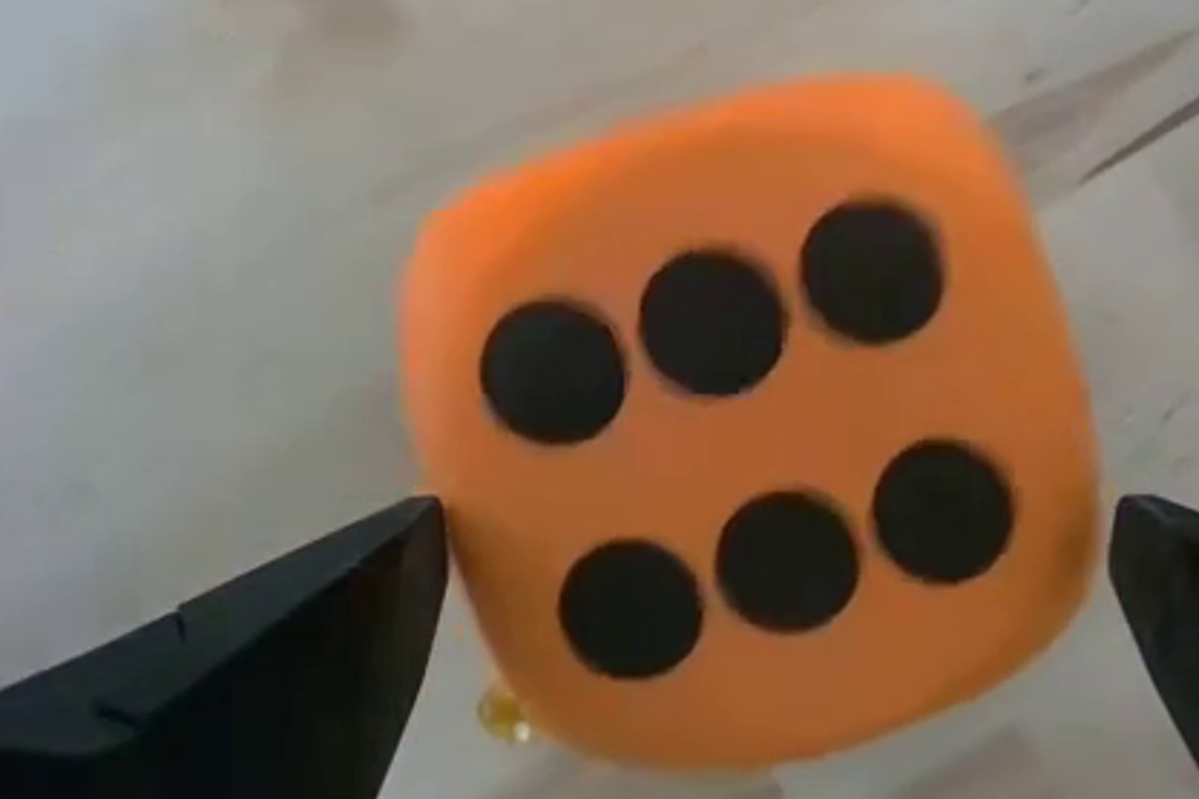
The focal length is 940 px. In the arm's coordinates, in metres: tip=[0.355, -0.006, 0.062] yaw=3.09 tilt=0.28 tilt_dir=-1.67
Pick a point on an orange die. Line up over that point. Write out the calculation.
Orange die: pixel (746, 418)
Spot straight below the gripper: (787, 530)
Gap right in the picture ≈ -0.005 m
Gap up in the picture ≈ 0.014 m
Picture right, in the arm's axes = (cos(yaw), sin(yaw)) = (cos(3.09), sin(3.09)) = (-0.999, 0.052)
Picture up, in the arm's axes = (-sin(yaw), cos(yaw)) = (-0.052, -0.999)
Move = gap right × picture right + gap up × picture up = -0.005 × (-0.999, 0.052) + 0.014 × (-0.052, -0.999) = (0.004, -0.014) m
New position = tip + move = (0.355, -0.006) + (0.004, -0.014) = (0.359, -0.020) m
Distance to move = √(0.004² + (-0.014)²) = 0.015 m
Already lined up (within 0.02 m)? 0.015 < 0.02, so yes
